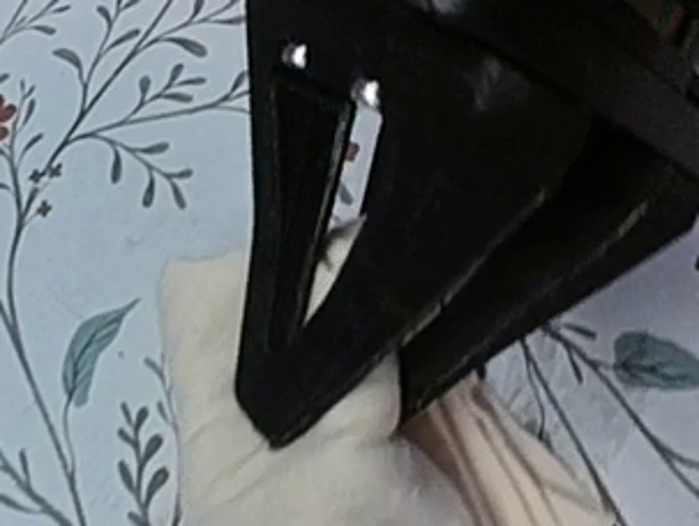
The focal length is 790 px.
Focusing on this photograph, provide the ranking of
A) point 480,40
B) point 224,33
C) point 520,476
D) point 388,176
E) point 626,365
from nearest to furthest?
point 480,40, point 388,176, point 520,476, point 626,365, point 224,33

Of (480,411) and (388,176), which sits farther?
(480,411)

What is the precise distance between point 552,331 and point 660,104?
8.6 cm

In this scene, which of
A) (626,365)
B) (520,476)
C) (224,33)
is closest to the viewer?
(520,476)

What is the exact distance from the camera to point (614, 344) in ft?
0.592

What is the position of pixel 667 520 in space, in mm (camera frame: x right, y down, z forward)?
(75, 57, 166)

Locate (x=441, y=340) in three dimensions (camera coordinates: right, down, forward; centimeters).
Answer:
(1.6, 1.3, 13.3)

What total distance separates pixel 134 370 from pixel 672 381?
12.8 centimetres

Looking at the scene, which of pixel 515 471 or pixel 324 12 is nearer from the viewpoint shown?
pixel 324 12

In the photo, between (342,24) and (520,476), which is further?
(520,476)

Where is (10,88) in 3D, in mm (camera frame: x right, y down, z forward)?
(-95, -51, 205)

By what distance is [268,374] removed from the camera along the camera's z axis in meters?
0.135

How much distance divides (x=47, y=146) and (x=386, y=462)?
129 mm

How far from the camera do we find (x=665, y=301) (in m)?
0.185

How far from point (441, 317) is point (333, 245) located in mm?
27

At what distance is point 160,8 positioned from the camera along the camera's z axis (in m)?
0.215

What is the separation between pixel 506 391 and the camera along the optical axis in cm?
17.6

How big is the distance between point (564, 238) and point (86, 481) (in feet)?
0.380

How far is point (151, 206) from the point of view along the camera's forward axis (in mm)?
191

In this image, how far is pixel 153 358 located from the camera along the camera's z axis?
177 millimetres

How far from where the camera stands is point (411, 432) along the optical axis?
15.7 cm

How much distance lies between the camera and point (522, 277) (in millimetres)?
124

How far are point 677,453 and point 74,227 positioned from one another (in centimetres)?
15.7
